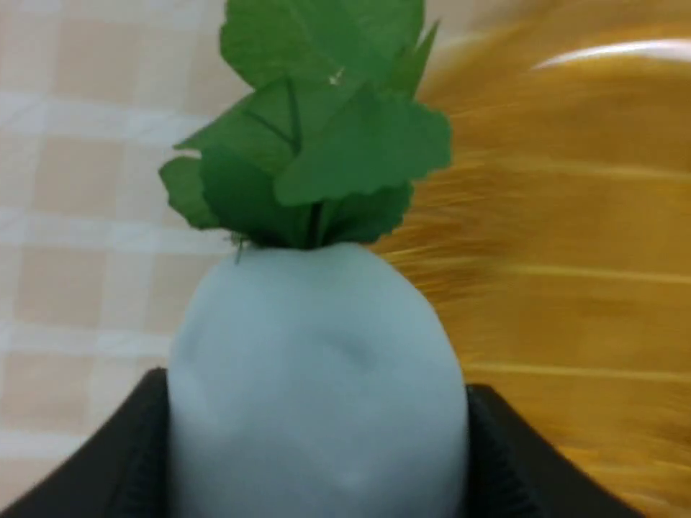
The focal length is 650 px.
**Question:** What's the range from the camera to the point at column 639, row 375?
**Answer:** Around 24.6 centimeters.

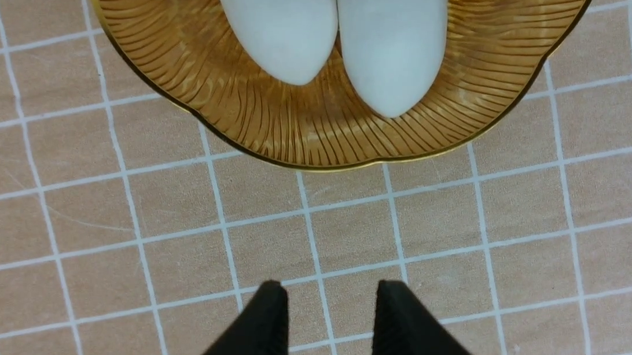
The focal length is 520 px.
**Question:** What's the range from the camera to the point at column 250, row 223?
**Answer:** Around 29.1 centimeters.

